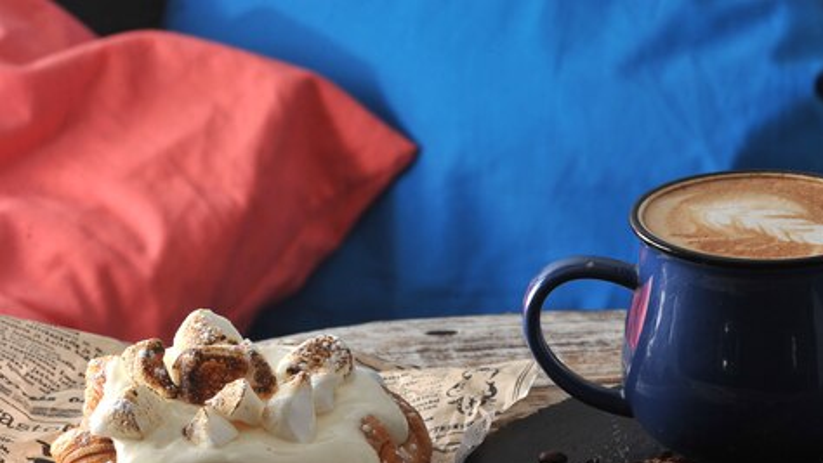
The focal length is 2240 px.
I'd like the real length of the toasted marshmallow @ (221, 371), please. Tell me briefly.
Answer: Around 2.8 centimetres, longest side.
